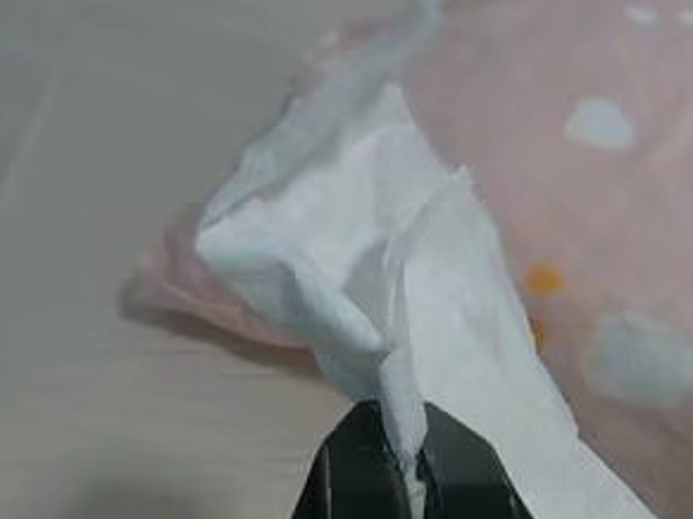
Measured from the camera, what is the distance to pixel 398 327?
10.6cm

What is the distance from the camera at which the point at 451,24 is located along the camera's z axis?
1.459 ft

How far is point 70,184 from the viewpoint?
1.886 ft

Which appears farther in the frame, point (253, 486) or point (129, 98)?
point (129, 98)

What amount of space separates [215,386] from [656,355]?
0.689ft

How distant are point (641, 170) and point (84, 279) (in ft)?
0.967

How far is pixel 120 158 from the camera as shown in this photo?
0.590 m

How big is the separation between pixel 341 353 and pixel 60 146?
20.81 inches

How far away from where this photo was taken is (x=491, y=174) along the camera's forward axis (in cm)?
38.3

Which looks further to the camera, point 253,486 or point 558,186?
point 253,486

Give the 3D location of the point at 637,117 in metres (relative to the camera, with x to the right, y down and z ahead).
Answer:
(0.114, -0.055, 0.386)

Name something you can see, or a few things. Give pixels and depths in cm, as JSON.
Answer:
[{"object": "crumpled white tissue", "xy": [375, 234], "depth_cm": 12.6}]

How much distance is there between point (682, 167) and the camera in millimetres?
370

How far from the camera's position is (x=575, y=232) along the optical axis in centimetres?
36.5

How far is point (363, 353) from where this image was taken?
105 millimetres

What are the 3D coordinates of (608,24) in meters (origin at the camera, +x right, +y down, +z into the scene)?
(0.111, -0.099, 0.419)

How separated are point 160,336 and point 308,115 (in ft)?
1.204

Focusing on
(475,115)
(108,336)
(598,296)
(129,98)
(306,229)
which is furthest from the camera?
(129,98)
